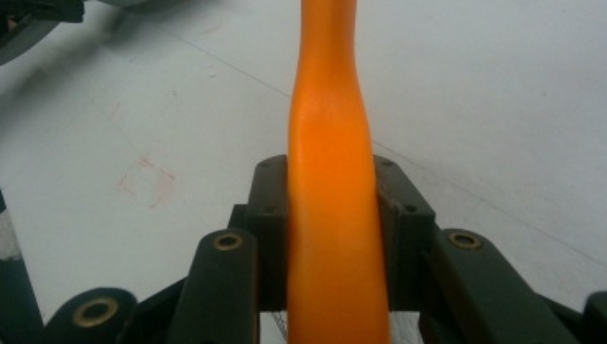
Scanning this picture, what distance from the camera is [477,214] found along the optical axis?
15.4cm

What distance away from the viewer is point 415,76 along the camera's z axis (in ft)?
0.649

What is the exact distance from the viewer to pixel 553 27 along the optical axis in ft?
0.598

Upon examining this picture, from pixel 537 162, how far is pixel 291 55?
15.9 cm

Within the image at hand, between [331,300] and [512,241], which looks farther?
[512,241]

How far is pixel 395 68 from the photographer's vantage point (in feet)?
0.673

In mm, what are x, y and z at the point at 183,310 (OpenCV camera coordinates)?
(-18, 21, 53)

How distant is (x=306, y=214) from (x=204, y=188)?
14.3 cm

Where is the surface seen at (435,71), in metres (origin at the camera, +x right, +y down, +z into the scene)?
(0.071, -0.055, 0.195)

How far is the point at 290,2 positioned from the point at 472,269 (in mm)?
258

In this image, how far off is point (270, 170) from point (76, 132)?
0.863ft

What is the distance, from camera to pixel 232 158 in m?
0.217

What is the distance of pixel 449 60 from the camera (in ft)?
0.640

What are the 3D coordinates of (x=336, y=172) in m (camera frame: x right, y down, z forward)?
(0.008, 0.000, 0.089)

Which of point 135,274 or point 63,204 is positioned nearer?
point 135,274

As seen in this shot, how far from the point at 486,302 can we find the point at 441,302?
0.61 inches

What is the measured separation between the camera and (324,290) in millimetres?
76

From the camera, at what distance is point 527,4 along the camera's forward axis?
19.4 centimetres

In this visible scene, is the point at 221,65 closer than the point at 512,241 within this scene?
No

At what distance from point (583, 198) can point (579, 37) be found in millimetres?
86

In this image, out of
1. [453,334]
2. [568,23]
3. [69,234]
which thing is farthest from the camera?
[69,234]

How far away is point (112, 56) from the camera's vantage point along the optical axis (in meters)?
0.330

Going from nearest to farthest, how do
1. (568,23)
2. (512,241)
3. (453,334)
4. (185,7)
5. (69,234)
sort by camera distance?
(453,334) < (512,241) < (568,23) < (69,234) < (185,7)
